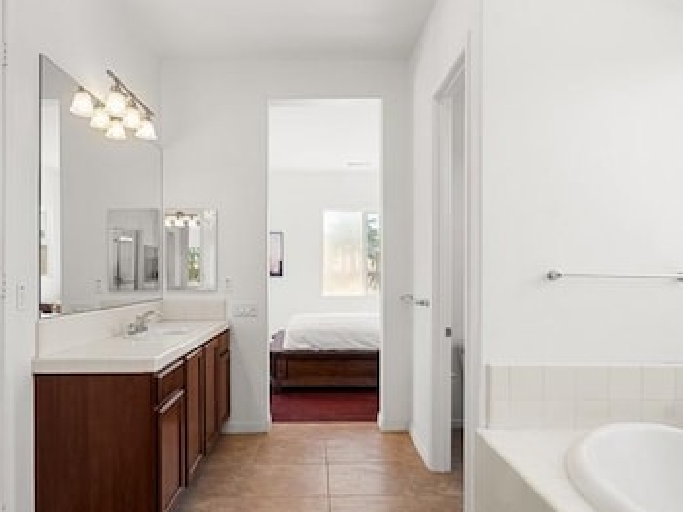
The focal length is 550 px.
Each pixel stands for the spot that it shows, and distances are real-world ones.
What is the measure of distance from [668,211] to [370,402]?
326 centimetres

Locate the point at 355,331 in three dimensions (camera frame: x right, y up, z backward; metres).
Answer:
(0.12, -0.74, -5.36)

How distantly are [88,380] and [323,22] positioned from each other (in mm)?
2482

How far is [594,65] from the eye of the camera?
7.58 ft

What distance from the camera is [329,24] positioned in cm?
347

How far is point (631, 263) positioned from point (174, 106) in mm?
3152

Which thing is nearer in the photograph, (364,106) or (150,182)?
(150,182)

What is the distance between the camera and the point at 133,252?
336 centimetres

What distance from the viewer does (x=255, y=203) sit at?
4.04m

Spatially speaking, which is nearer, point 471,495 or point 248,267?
point 471,495

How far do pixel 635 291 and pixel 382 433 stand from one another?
2231mm

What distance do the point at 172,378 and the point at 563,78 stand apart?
2.09 meters

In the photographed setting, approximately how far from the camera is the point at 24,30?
2117 millimetres

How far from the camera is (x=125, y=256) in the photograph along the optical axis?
326 centimetres

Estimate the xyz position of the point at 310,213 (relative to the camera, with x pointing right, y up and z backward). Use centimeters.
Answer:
(-47, 61, -804)

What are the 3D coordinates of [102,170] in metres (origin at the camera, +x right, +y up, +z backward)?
(-1.27, 0.45, -2.90)

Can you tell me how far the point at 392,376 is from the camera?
13.3 feet

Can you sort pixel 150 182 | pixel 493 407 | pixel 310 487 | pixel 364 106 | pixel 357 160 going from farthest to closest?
pixel 357 160, pixel 364 106, pixel 150 182, pixel 310 487, pixel 493 407

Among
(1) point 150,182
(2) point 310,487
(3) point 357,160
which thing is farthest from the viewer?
(3) point 357,160

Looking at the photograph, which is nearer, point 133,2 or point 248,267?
point 133,2

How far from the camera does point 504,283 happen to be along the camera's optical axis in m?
2.27

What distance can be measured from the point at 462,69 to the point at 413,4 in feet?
2.46

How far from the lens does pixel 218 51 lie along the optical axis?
3864 millimetres
